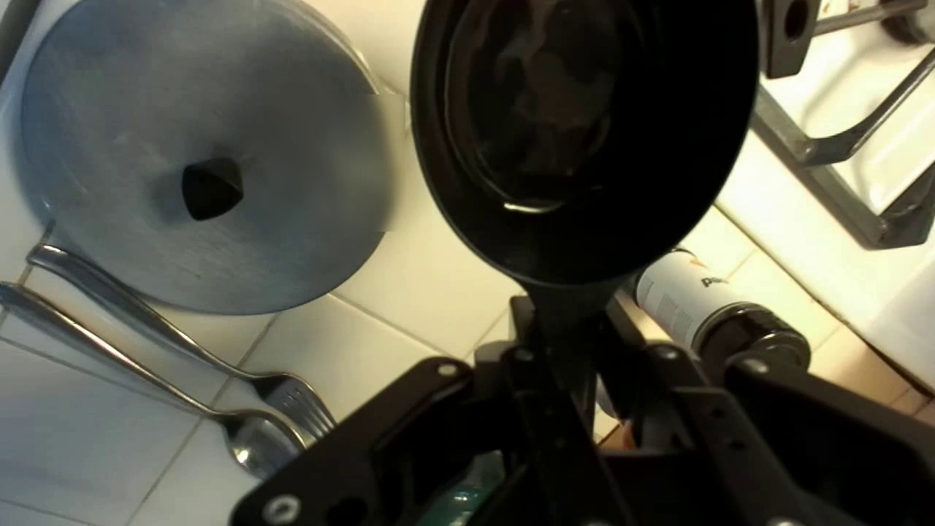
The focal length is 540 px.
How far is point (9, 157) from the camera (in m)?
0.239
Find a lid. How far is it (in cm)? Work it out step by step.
Position in the image: (212, 138)
Opposite edges: (12, 157), (399, 157)
Size in the image = 399 - 12 = 387 px
Physical size ~ 17.2 cm
Distance = focal length * physical size / size in the image = 540 * 17.2 / 387 = 24.0 cm
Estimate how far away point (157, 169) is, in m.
0.229
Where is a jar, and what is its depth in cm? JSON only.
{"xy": [687, 296], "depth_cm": 27.7}
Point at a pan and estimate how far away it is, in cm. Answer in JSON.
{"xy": [584, 233], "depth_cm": 16.7}
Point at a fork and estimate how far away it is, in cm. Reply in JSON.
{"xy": [164, 329], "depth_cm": 28.3}
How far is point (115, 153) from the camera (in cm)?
22.3
